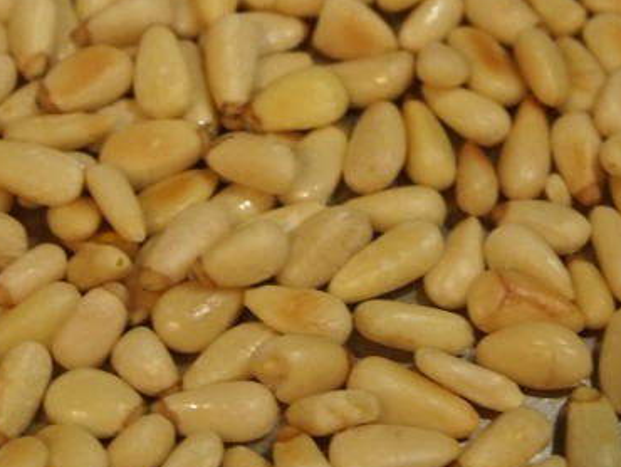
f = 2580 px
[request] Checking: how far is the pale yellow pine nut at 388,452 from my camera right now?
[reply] Approx. 24.3 cm.
